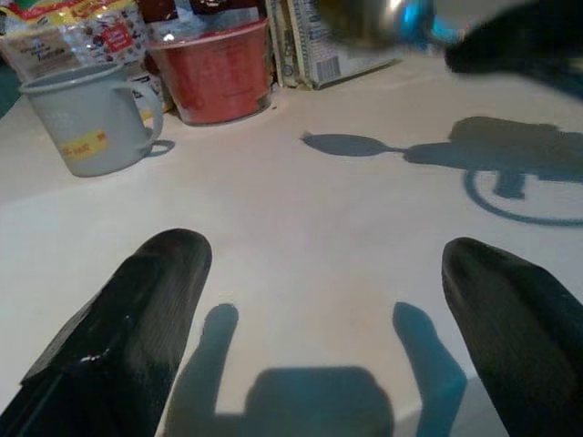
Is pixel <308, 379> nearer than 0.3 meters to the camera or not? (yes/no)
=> yes
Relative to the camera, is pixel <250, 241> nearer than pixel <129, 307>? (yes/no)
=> no
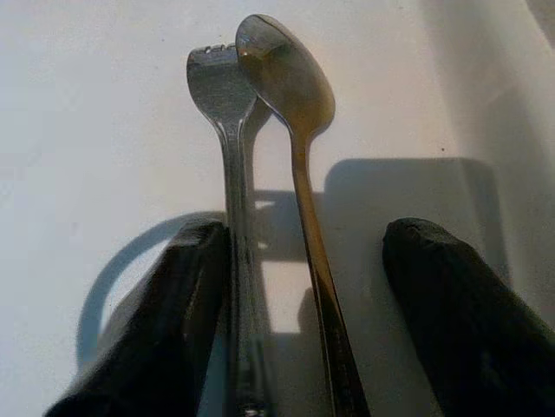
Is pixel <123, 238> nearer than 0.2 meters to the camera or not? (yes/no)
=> yes
